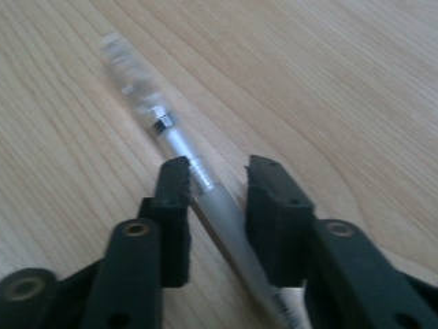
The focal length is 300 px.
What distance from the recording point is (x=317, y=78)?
0.468ft

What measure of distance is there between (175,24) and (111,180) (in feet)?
0.30

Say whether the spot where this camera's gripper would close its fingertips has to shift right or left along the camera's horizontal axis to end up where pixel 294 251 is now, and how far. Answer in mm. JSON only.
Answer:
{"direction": "right", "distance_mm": 20}

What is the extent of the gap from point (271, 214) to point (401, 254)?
0.07 meters

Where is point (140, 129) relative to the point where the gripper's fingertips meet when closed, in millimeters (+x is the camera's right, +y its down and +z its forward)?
(-33, -21, 13)

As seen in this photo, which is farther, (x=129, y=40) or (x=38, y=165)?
(x=129, y=40)

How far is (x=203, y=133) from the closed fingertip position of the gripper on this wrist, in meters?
0.03

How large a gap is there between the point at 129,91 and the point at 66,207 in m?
0.06

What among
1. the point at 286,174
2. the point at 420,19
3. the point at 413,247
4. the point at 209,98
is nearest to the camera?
the point at 286,174

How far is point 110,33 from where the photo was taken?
0.493 ft

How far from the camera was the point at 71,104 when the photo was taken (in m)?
0.13

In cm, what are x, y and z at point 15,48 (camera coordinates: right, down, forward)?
(-10.5, -6.0, 14.3)

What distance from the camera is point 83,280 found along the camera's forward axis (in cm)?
6.1

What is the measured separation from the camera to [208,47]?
14.9 centimetres

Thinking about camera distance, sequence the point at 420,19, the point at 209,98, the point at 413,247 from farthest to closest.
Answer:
the point at 420,19 > the point at 209,98 > the point at 413,247

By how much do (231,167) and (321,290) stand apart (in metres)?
0.06

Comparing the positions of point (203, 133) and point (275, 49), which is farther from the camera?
point (275, 49)

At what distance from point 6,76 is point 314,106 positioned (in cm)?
14.6

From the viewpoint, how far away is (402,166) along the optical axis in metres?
0.12

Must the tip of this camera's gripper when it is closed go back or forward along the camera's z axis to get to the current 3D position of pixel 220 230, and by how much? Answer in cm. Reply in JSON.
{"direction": "back", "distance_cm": 2.1}

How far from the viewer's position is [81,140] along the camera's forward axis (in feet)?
0.40

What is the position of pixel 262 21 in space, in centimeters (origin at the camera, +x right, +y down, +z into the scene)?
(2.2, -7.5, 15.8)

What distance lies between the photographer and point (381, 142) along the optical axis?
0.13 meters

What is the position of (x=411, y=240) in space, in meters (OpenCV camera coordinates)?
(0.068, 0.027, 0.112)

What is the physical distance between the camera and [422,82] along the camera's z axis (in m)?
0.14
